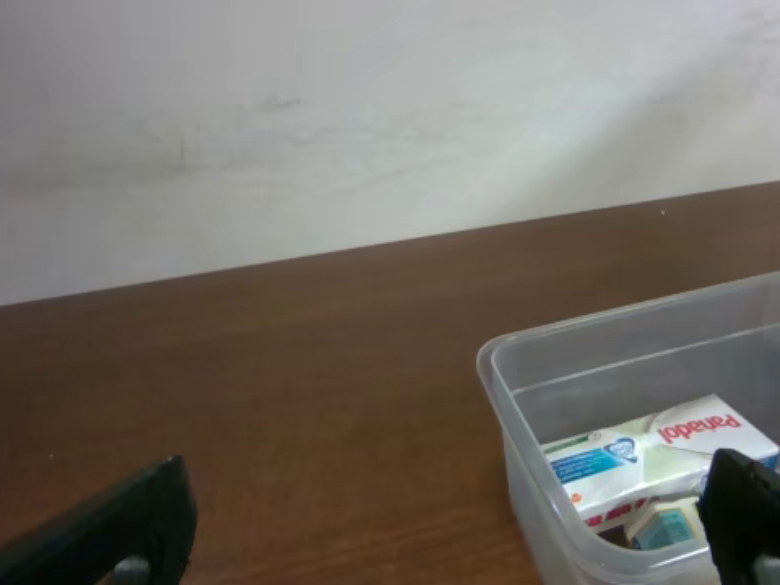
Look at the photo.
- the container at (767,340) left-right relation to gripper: right
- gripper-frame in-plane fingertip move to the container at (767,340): 184 mm right / 87 mm down
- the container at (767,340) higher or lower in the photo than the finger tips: higher
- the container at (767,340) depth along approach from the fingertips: 193 mm
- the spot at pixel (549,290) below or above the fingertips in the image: above
